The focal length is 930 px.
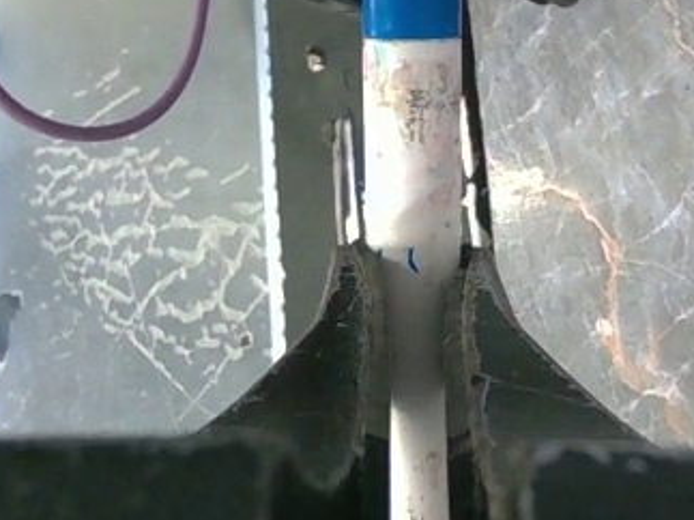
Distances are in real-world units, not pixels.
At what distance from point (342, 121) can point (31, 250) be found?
323mm

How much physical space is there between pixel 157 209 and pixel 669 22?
1.015ft

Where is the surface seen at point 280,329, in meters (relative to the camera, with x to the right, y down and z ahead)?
(-0.028, 0.030, 0.419)

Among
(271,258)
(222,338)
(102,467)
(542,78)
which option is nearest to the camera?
(102,467)

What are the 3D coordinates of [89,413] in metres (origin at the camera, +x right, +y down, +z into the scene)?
(-0.145, 0.086, 0.557)

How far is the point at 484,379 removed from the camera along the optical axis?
0.093 metres

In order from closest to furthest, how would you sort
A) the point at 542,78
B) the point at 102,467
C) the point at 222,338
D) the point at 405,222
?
the point at 102,467
the point at 405,222
the point at 542,78
the point at 222,338

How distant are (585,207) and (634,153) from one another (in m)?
0.025

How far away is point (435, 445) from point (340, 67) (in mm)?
267

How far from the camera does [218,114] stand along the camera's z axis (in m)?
0.463

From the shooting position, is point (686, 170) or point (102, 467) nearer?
point (102, 467)

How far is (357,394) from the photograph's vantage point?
0.090m

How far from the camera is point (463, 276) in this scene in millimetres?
132

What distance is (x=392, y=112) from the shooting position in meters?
0.134

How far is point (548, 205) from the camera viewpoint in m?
0.308

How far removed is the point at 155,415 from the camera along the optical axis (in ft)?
1.640

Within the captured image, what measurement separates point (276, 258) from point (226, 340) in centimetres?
5.3

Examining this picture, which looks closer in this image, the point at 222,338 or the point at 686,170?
the point at 686,170

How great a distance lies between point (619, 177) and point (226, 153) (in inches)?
8.79

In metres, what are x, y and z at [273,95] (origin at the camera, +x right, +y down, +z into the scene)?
(-0.033, -0.076, 0.427)

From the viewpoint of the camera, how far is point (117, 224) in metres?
0.542

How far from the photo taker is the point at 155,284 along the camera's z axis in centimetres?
50.5

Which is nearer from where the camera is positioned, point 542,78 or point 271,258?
point 542,78
